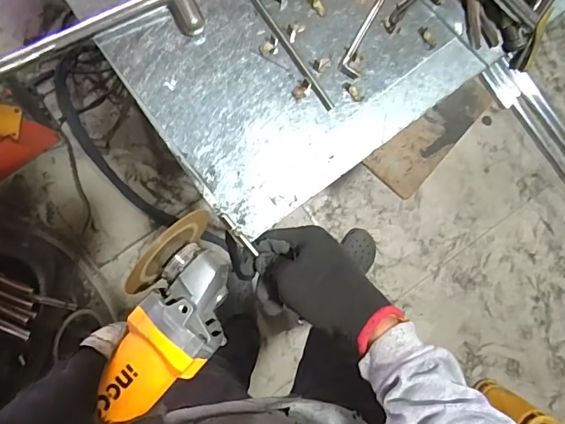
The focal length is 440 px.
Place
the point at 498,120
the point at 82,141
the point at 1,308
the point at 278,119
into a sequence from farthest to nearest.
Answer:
the point at 498,120, the point at 82,141, the point at 1,308, the point at 278,119

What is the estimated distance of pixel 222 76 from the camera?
1.555 feet

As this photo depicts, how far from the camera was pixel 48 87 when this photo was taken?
1.271 metres

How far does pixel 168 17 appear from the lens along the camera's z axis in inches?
18.59

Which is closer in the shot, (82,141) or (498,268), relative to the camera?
(82,141)

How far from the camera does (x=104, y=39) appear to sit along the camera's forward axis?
1.509 ft

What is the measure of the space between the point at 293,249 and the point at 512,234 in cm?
124.1

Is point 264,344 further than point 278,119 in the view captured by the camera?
Yes

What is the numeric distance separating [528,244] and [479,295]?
0.238m

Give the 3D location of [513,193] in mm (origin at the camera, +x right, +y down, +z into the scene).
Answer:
(755, -66, 1448)

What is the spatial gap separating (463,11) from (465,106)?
1.576 feet

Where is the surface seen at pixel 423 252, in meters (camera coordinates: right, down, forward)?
(0.449, 0.127, 1.421)

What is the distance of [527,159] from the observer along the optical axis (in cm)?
144.6

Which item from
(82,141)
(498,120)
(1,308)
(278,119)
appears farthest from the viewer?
(498,120)

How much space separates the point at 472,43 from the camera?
1.626 feet

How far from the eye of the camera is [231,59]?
1.555 feet

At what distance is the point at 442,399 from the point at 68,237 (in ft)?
4.098

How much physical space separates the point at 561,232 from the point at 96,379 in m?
1.552

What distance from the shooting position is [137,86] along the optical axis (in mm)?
465

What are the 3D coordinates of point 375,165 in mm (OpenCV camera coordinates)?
(194, -99, 919)

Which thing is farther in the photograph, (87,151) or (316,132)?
(87,151)

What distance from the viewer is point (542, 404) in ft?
4.841

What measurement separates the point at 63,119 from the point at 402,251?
1.105 m
